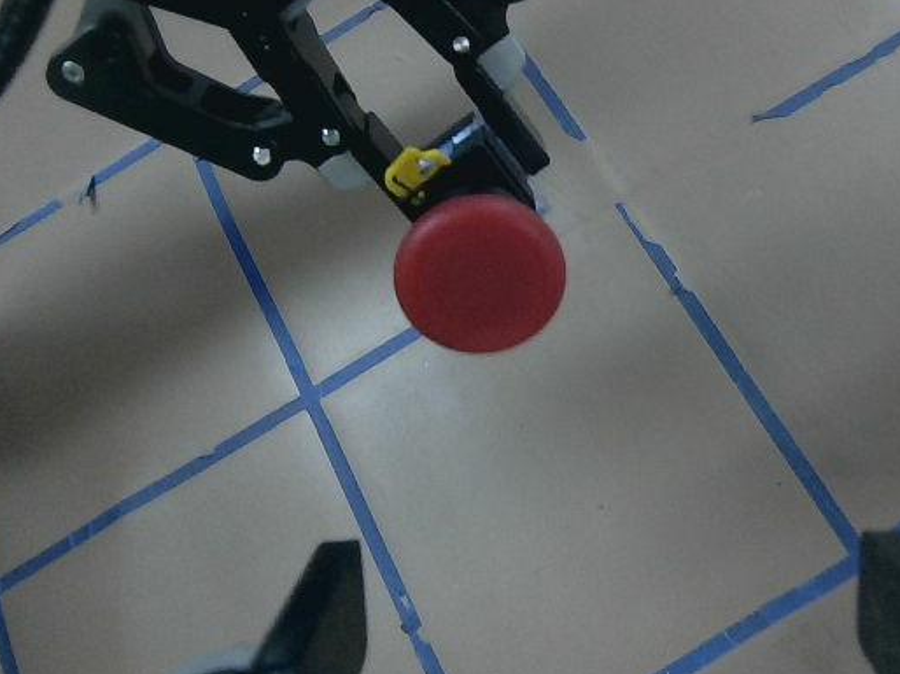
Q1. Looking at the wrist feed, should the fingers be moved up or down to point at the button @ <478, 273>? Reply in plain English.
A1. The answer is up.

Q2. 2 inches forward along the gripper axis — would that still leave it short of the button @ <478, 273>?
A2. yes

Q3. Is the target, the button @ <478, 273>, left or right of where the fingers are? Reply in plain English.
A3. Easy: left.

